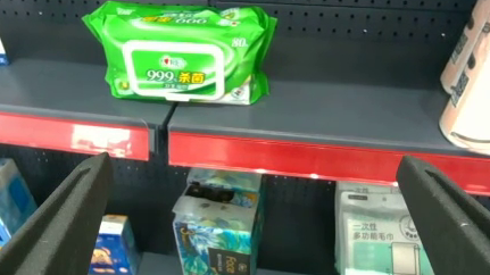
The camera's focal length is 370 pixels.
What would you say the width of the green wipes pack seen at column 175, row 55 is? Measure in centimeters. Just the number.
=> 11.1
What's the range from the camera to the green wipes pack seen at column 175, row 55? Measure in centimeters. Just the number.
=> 41.6
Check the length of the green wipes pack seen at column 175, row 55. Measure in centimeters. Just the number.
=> 18.3
